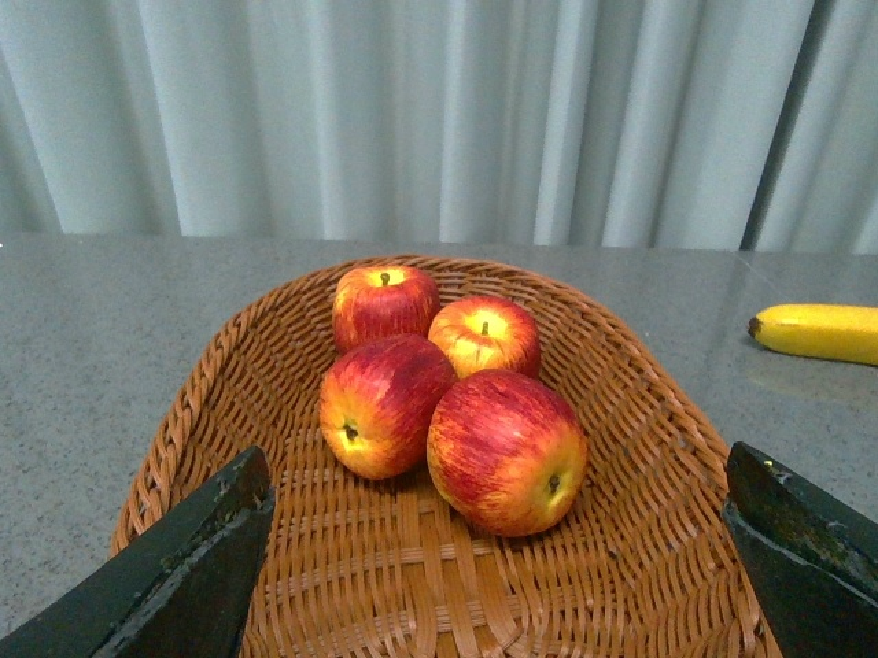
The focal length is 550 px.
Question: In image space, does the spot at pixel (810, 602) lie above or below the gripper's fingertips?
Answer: below

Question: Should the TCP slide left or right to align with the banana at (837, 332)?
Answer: right

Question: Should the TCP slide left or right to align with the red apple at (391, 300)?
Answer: left

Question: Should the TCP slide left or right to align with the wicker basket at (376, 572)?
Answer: left

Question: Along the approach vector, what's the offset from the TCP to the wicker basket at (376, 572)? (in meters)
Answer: 0.080 m

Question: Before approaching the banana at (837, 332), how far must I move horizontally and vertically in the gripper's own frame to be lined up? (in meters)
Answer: right 0.291 m; down 0.131 m

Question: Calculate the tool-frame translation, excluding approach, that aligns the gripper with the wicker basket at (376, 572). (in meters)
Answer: left 0.036 m; down 0.141 m

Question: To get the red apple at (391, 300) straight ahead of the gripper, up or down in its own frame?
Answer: down

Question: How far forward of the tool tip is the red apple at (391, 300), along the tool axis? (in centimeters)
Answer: 21.3 cm

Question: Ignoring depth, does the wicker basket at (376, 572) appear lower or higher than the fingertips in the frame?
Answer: lower

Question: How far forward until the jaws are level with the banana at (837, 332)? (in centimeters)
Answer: 27.7 cm

